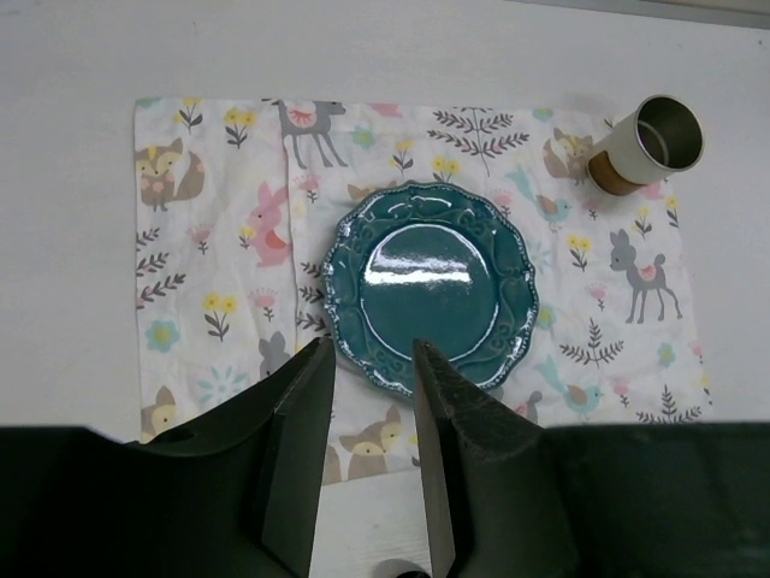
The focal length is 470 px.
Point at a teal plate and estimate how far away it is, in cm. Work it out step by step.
Location: (426, 261)
Edge pixels: (327, 295), (533, 279)
Apparent size = √((533 − 327)² + (295 − 279)²) = 207 px
True size ≈ 19.7 cm
Depth = focal length × true size / apparent size = 470 × 19.7 / 207 = 44.7 cm
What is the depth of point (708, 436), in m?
0.033
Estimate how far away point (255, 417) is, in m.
0.084
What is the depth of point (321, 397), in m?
0.132
